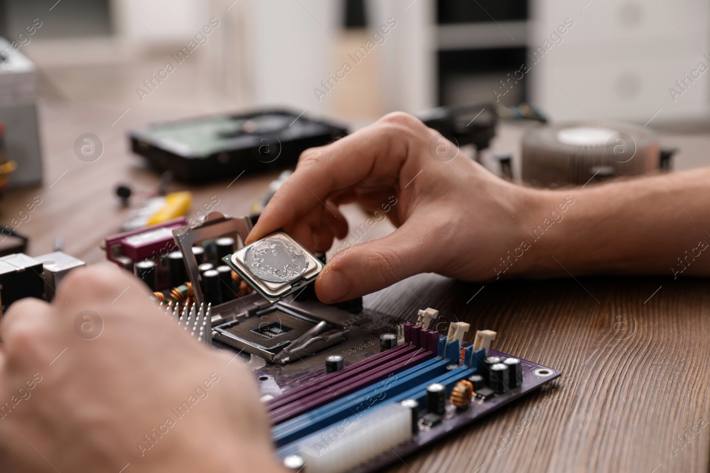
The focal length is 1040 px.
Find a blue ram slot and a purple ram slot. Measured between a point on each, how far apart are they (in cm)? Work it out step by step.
Blue ram slot: at (399, 398), depth ≈ 42.6 cm
Purple ram slot: at (347, 387), depth ≈ 43.2 cm
Difference in the image plane ≈ 2.1 cm
Depth difference = 43.2 - 42.6 = 0.6 cm
Distance = sqrt(difference in the image plane^2 + depth difference^2) = sqrt(2.1^2 + 0.6^2) = 2.2 cm
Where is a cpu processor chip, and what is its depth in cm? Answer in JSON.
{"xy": [275, 266], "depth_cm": 48.6}
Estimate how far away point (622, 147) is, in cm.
65.3
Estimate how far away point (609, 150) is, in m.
0.65
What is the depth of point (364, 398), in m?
0.42
